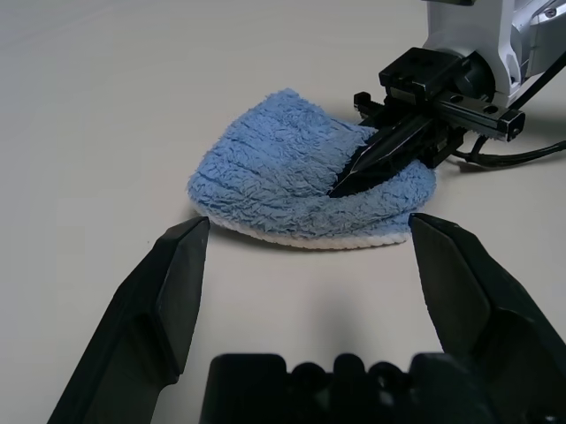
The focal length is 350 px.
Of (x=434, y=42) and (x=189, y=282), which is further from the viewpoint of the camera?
(x=434, y=42)

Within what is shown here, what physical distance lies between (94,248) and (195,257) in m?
0.120

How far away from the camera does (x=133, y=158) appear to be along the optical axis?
25.4 centimetres

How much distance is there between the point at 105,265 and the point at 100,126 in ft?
0.450

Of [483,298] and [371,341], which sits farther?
[371,341]

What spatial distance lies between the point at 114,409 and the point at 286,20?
493 millimetres

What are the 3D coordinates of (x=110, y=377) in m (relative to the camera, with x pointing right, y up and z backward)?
(-0.034, -0.032, -0.068)

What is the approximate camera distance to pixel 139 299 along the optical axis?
0.081 m

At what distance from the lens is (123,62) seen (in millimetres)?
350

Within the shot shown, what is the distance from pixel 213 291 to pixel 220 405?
135 mm

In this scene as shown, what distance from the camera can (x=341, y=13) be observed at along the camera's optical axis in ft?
1.602

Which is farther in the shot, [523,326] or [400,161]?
[400,161]

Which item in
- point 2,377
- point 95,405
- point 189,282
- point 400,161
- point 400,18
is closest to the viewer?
point 95,405

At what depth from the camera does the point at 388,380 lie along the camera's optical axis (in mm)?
60

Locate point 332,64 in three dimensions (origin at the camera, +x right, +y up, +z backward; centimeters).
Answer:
(5.4, 16.4, -38.1)

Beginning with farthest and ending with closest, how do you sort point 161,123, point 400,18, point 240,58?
point 400,18, point 240,58, point 161,123

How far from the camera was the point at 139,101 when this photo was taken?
30.5cm

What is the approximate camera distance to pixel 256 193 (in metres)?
0.201

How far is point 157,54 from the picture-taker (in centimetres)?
36.9

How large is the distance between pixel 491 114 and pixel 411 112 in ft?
0.155

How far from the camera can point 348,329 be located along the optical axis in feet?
0.584

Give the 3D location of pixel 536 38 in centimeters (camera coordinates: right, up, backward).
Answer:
(16.2, 11.3, -22.2)
